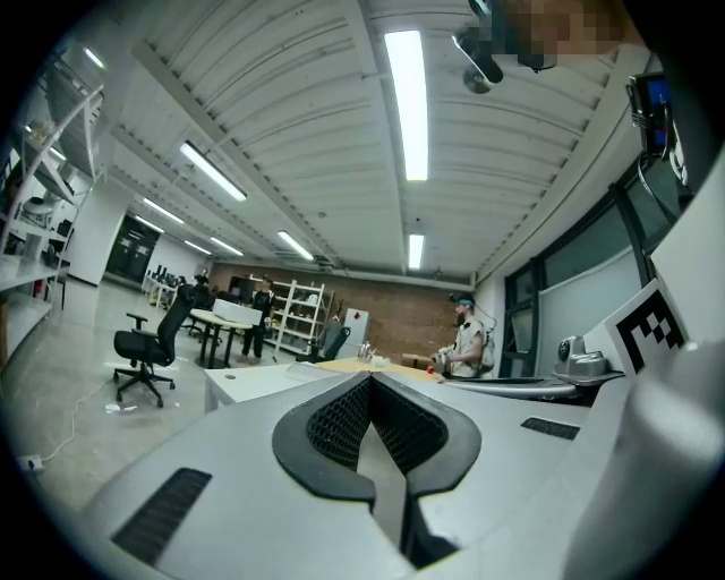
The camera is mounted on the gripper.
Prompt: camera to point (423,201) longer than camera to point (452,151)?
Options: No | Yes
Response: Yes

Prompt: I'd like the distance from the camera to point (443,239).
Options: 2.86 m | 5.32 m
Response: 2.86 m

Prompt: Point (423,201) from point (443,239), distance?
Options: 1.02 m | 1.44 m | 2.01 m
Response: 1.02 m

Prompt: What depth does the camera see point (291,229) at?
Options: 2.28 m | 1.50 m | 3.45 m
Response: 3.45 m

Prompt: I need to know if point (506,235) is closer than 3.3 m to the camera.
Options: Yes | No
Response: Yes

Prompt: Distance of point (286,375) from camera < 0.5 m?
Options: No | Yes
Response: No

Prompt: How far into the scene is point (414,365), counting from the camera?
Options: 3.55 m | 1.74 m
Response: 3.55 m

